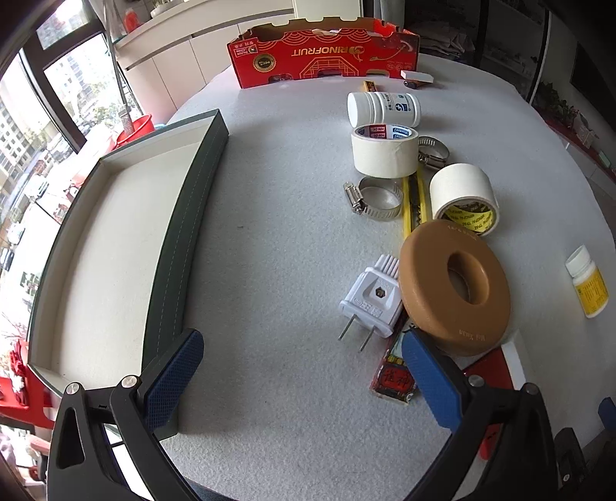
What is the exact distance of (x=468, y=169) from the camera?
0.381 ft

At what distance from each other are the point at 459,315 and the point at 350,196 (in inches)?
4.11

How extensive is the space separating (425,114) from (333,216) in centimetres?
20.2

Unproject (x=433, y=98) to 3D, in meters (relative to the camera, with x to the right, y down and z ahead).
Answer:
(0.186, -0.232, 0.236)

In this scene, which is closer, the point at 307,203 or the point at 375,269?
the point at 375,269

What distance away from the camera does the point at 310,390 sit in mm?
116

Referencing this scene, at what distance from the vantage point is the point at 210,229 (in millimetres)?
171

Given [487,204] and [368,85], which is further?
[368,85]

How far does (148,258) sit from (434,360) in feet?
0.657

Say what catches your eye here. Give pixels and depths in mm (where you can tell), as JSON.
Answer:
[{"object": "white bottle", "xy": [383, 108], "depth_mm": 176}, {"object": "small red packet", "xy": [393, 370], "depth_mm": 107}, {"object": "yellow utility knife", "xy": [415, 197], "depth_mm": 154}, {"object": "shallow tray", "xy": [195, 216], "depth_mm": 163}, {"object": "white plug", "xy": [372, 303], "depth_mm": 118}, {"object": "brown ring", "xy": [454, 287]}]

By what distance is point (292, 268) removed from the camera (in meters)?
0.149

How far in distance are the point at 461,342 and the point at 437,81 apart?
42.4 centimetres

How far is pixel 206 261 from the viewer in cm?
15.9

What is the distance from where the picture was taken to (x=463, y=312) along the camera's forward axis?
9.4 cm

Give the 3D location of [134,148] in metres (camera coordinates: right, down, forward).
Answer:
(-0.211, -0.144, 0.218)

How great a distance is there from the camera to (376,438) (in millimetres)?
98

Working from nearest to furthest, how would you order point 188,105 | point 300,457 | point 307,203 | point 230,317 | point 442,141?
point 300,457 < point 230,317 < point 307,203 < point 442,141 < point 188,105

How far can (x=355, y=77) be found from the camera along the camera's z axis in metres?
0.277
